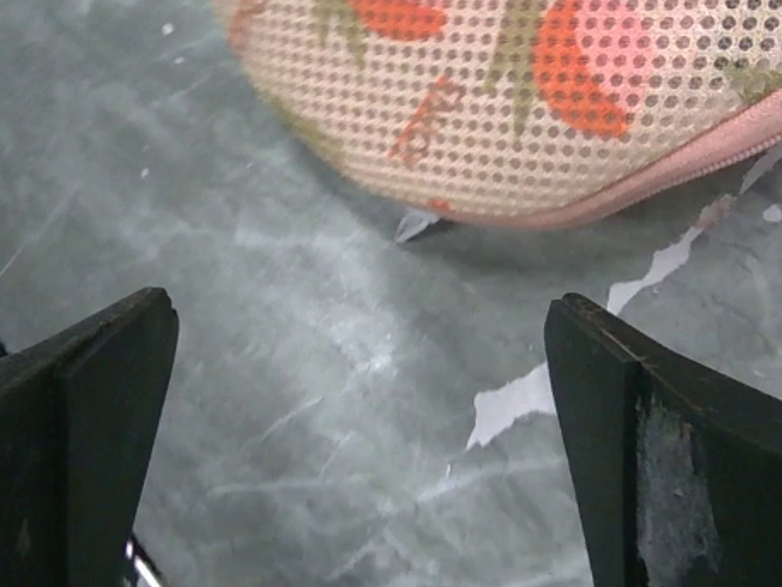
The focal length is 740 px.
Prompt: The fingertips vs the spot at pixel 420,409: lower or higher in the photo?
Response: higher

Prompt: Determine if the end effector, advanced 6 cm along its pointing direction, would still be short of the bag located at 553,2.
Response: no

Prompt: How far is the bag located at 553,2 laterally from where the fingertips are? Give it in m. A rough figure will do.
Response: 0.04 m right

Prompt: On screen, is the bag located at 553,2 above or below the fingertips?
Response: above

